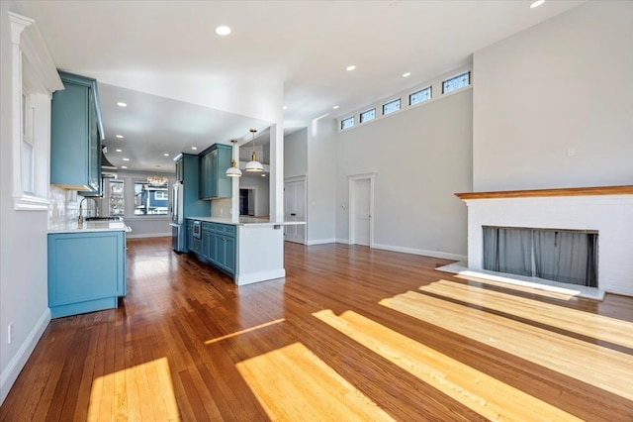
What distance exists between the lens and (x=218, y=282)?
13.8 feet

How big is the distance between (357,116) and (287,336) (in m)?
6.96

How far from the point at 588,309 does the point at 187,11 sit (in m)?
5.10

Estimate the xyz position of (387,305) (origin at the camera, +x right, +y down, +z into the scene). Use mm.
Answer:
(817, 1092, 3184)

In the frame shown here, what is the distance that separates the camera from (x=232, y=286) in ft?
13.1

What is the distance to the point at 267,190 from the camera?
13578mm

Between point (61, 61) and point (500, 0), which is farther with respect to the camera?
point (500, 0)

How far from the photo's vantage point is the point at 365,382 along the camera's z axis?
177 centimetres

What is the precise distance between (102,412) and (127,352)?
2.35ft

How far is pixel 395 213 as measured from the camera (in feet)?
23.0

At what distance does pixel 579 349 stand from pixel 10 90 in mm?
4540

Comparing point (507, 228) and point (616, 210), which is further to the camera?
point (507, 228)

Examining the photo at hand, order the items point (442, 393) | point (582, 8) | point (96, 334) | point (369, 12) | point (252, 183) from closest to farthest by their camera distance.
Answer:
1. point (442, 393)
2. point (96, 334)
3. point (369, 12)
4. point (582, 8)
5. point (252, 183)

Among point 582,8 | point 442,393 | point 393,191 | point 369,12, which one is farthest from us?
point 393,191

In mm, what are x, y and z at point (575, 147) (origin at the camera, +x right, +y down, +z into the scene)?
(3866, -954, 4117)

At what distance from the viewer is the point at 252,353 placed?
84.3 inches

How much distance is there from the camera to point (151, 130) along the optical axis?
4891mm

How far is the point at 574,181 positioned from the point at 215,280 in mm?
5663

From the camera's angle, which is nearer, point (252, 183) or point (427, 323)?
point (427, 323)

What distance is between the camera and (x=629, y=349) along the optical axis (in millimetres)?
2184

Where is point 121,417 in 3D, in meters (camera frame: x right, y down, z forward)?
(-1.05, 1.10, 1.47)

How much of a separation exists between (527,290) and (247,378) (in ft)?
12.6

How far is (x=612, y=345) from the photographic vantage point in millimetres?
2250
